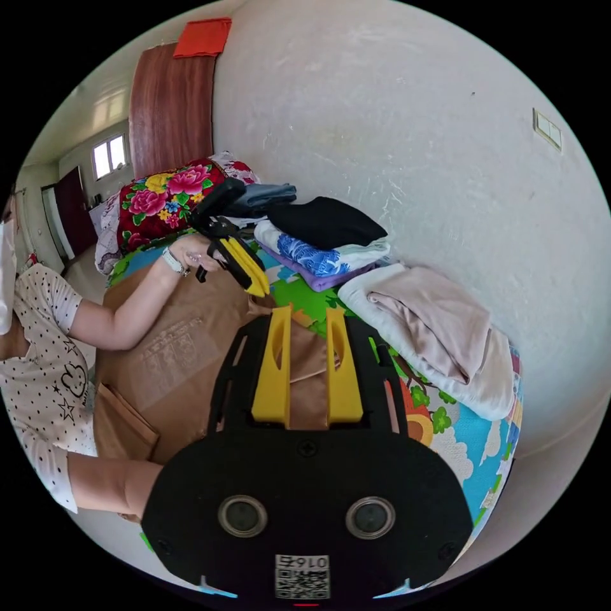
The real-world distance between the point at 347,244 and the point at 173,365 is approximately twenty inches.
The point at 173,365 sits twelve inches from the camera.
The distance between the lens and the point at 206,333 is fifteen inches.
For the point at 282,256 versus the point at 415,316, the deeper object is the point at 282,256.
